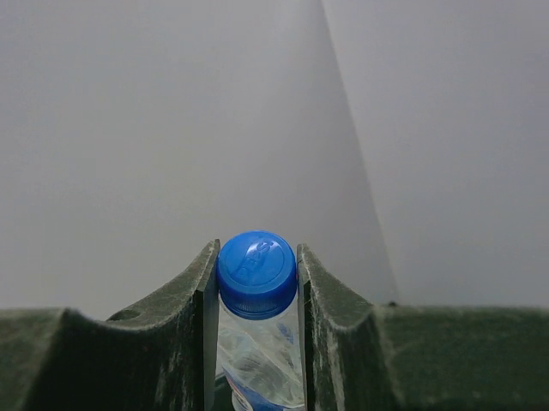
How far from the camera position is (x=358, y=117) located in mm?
579

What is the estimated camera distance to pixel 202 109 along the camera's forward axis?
1.634 ft

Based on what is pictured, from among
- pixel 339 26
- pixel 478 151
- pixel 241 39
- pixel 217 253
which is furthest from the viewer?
pixel 339 26

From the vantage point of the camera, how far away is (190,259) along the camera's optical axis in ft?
1.715

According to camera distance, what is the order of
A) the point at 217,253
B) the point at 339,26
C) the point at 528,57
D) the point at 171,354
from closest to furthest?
the point at 171,354 → the point at 217,253 → the point at 528,57 → the point at 339,26

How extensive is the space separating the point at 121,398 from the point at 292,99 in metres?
0.531

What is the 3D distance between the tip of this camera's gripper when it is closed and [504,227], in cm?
35.5

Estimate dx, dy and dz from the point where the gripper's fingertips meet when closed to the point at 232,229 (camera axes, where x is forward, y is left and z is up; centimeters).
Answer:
(38.8, 6.5, -1.5)

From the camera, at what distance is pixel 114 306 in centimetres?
49.3

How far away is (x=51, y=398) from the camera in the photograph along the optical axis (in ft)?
0.124

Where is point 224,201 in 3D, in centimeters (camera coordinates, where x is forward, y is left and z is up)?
(52.9, 8.3, 1.0)

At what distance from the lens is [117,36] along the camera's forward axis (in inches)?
17.67

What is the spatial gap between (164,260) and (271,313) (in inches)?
16.91

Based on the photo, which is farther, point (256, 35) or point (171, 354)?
point (256, 35)

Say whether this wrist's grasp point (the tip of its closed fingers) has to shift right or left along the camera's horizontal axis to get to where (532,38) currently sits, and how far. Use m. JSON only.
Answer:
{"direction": "right", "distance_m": 0.231}

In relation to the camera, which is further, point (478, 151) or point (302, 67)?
point (302, 67)

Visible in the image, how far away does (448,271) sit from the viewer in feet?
1.644

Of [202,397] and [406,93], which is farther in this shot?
[406,93]

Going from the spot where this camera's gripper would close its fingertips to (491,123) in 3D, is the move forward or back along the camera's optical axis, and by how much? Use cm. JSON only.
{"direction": "forward", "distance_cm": 20.7}

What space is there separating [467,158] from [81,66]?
508mm

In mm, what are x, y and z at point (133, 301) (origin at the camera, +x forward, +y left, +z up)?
(500, 215, -141)

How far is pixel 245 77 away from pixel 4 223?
1.270 ft

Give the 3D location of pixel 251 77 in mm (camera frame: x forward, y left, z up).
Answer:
(515, 39, 201)

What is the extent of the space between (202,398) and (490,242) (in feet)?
1.392

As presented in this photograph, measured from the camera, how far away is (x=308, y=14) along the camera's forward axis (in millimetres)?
532

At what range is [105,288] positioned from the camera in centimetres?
48.7

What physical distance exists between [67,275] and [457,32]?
0.578 meters
